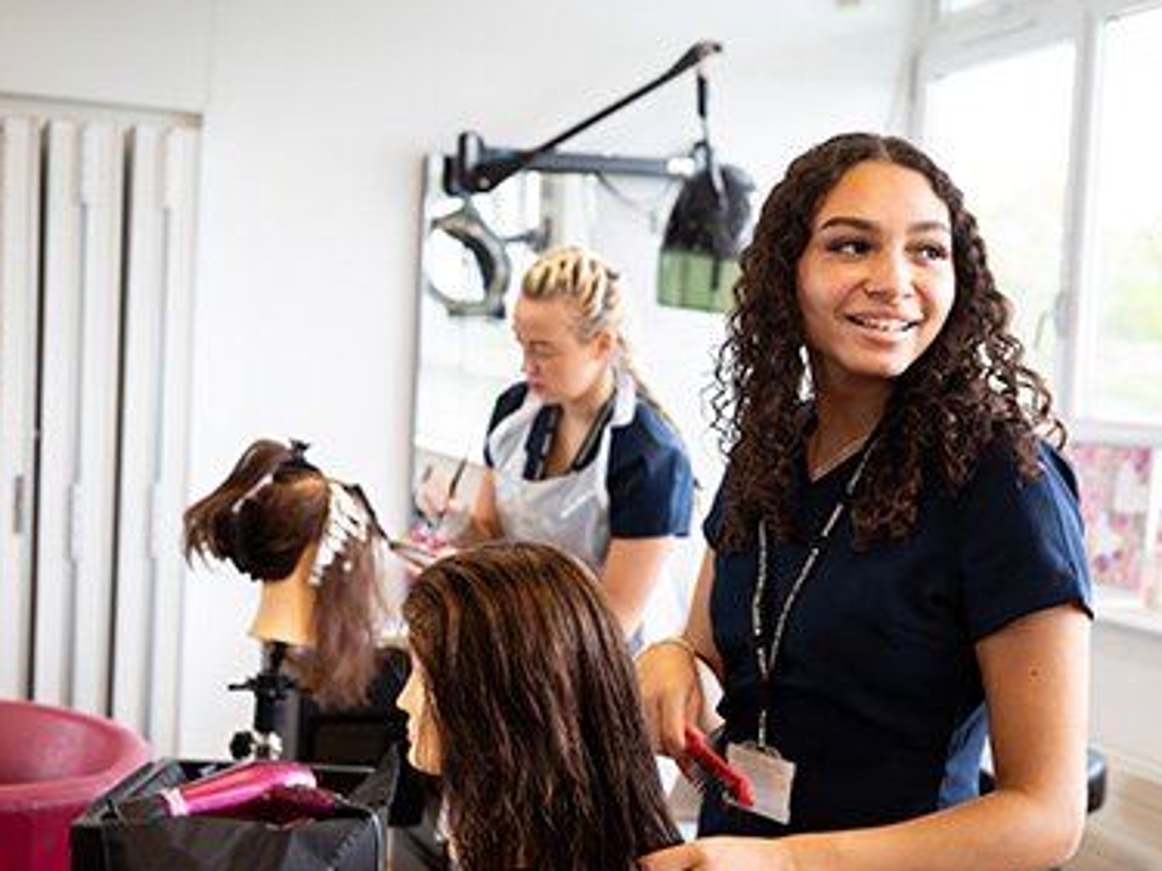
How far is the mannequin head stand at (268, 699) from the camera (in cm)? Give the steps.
Edges: (262, 642), (266, 757)
True size ~ 18.3 cm
Size in pixels = sqrt((266 - 262)**2 + (757 - 642)**2) = 115 px
Focal length ~ 1360 px
Depth = focal length * true size / size in pixels = 1360 * 18.3 / 115 = 216.4 cm
